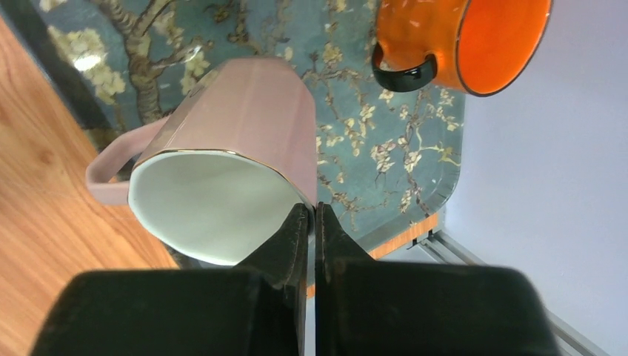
Which is the more distant of point (x=316, y=70) and point (x=466, y=236)?
=> point (x=466, y=236)
what depth is point (x=536, y=212) at
(in cm) Digits only.
=> 32.7
Identify whichever of point (x=622, y=216) and point (x=133, y=21) lies farther from the camera.
=> point (x=622, y=216)
How much distance lies between point (x=622, y=216) and point (x=133, y=21), point to point? (in cm) Digits only.
=> 38.6
How far from the camera would you say point (x=336, y=89) is? (in cm) Digits only.
=> 26.3
In this photo, does point (x=583, y=185) lie less than 60 cm from the point the shot was taken from? True or false?
=> true
